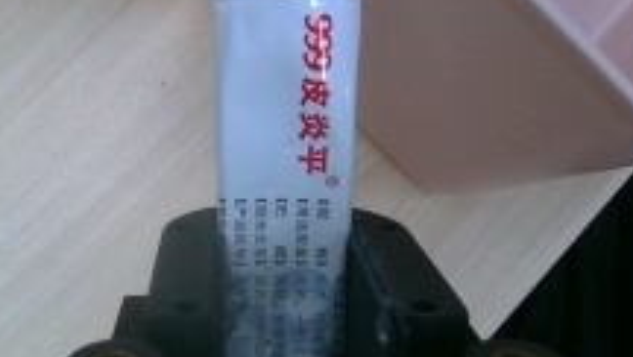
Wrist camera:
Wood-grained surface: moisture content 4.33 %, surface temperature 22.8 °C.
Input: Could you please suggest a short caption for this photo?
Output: White tube between black gripper jaws
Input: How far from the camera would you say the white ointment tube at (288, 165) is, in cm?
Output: 9.4 centimetres
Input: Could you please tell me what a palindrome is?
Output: A palindrome is a word or phrase that reads the same forwards and backwards, such as "level".
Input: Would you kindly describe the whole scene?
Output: A white tube with red and dark Chinese printing is between the black jaws of a gripper. Behind it is a pale, wood-grained surface, with a pinkish, box-like item at the upper right. The lower right corner is dark.
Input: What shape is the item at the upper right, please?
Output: Boxy, with straight edges
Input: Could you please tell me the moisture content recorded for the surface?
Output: The recorded moisture content is 4.33 %.
